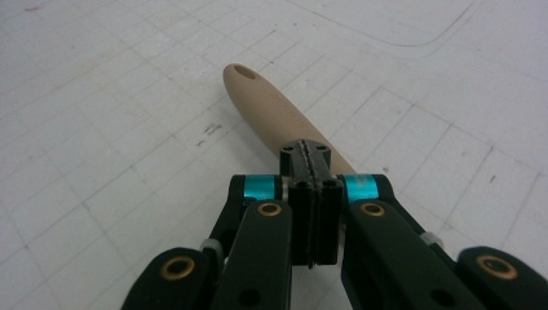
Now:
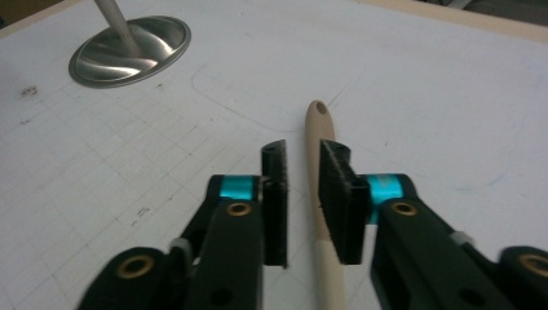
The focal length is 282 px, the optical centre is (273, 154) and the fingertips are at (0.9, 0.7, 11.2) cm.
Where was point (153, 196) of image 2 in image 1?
[225, 110]
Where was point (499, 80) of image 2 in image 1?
out of view
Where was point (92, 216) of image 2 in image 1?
[136, 129]
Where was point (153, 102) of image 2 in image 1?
[209, 0]
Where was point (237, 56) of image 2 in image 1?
out of view
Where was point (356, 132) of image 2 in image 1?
[504, 53]
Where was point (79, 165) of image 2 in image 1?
[112, 65]
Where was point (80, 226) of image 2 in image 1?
[120, 141]
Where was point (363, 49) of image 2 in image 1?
out of view
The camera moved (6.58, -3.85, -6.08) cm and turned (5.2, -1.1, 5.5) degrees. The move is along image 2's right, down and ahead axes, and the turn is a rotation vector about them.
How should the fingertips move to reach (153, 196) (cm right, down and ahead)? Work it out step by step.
Same point in image 1: (225, 110)
Lens distortion: small
With the camera's turn undone = (225, 110) rotated by (-5.2, 1.1, -5.5) degrees = (228, 140)
Parallax in x = 228 − 153 = 75 px
Pixels from centre = 228 − 273 = -45 px
Depth = (focal length × move right − pixels from centre × move ahead) / parallax = (282 × 6.58 − (-45) × (-6.08)) / 75 = (1855.56 − 273.6) / 75 = 1581.96 / 75 = 21.1 cm
Right of the camera = (x − centre x) × depth / focal length = (153 − 273) × 21.1 / 282 = -9.0 cm
Down from the camera = (y − centre y) × depth / focal length = (196 − 154) × 21.1 / 282 = 3.1 cm
From the fingertips = (right, down, depth) − fingertips = (-9.0, 3.1, 21.1) − (0.9, 0.7, 11.2) = (-9.9, 2.4, 9.9) cm
Would the fingertips close on that exact spot? no
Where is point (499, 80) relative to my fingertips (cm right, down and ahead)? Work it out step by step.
Same point in image 1: out of view, so can't triangulate
Estimated depth ≈ 24.1 cm
Right of the camera ≈ 19.5 cm
Down from the camera ≈ -6.4 cm
From the fingertips = (right, down, depth) − fingertips = (19.5, -6.4, 24.1) − (0.9, 0.7, 11.2) = (18.6, -7.1, 12.9) cm
Would the fingertips close on that exact spot? no
